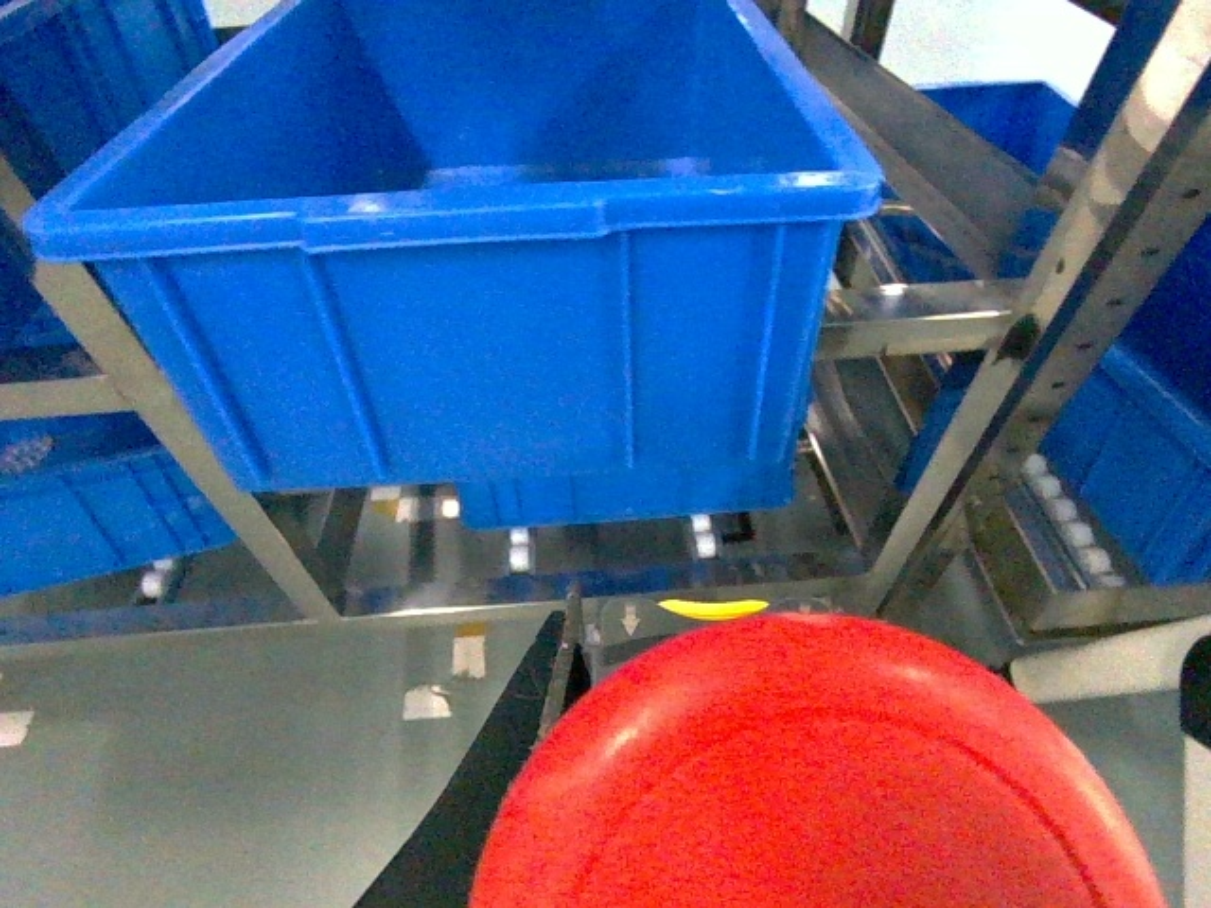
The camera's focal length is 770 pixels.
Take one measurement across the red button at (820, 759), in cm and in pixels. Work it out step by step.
Actual size ≈ 5.2 cm
Opposite edges: (528, 759), (1087, 759)
Size in the image = 1087 - 528 = 559 px
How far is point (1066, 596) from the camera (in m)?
0.78
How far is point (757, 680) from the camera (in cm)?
7.1
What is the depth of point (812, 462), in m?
1.08
